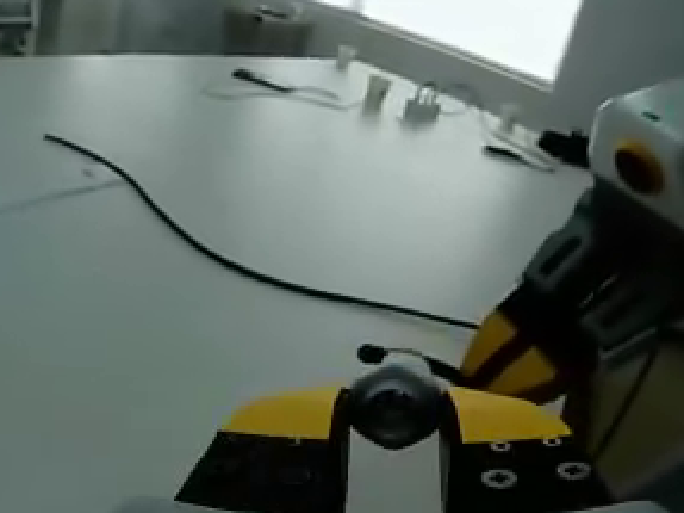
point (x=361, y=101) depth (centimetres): 145.1
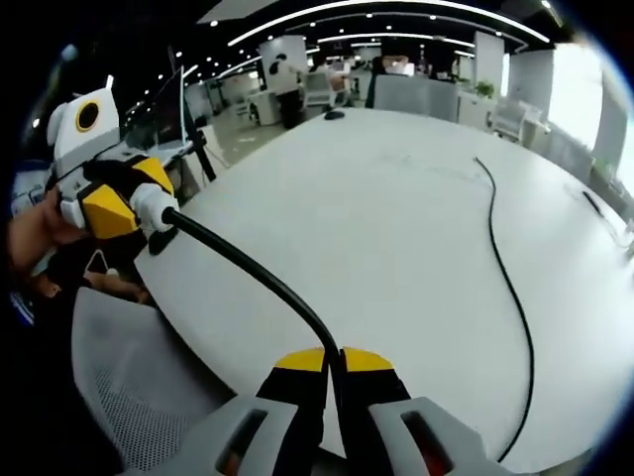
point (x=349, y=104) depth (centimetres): 277.5
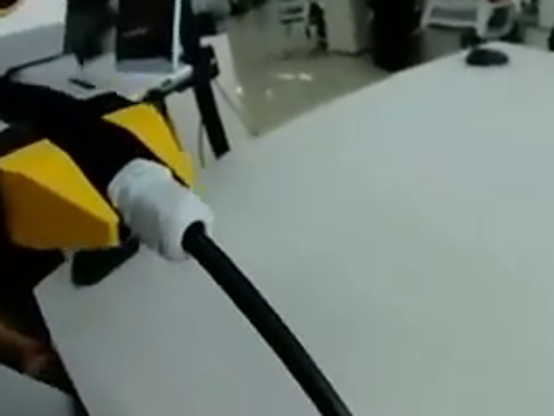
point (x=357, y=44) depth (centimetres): 386.5
